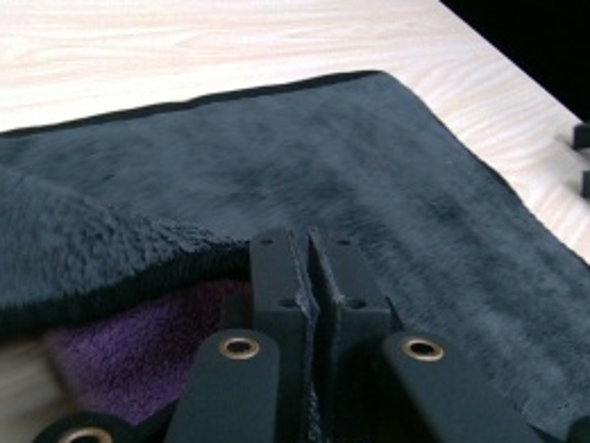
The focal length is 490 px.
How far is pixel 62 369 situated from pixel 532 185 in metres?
0.360

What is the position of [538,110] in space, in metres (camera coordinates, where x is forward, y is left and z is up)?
(0.500, -0.236, 0.108)

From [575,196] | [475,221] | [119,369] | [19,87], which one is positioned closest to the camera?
[119,369]

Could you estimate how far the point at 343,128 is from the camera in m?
0.304

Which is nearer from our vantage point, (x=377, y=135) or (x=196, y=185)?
(x=196, y=185)

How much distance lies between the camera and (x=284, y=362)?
0.078 meters

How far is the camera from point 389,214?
0.877 feet

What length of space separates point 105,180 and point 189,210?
0.122ft

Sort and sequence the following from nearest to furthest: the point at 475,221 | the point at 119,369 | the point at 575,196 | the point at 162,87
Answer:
the point at 119,369 < the point at 162,87 < the point at 475,221 < the point at 575,196

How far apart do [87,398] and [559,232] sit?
336mm

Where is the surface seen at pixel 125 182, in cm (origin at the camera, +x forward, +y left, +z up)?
(20.6, 7.2, 1.6)

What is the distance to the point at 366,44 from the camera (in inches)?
16.49

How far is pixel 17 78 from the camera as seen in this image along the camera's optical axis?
0.720 feet

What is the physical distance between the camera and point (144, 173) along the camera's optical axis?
0.214m

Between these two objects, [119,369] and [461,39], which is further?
[461,39]

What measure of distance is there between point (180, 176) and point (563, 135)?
0.409 metres

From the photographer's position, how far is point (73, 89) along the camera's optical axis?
0.231m

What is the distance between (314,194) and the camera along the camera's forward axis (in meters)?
0.254

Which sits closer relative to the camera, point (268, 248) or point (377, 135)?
point (268, 248)

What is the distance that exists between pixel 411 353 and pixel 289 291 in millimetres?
22

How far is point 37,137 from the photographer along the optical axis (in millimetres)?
198

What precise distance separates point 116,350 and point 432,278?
0.162 meters

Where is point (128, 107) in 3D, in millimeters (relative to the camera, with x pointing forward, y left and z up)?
(240, 83, 56)
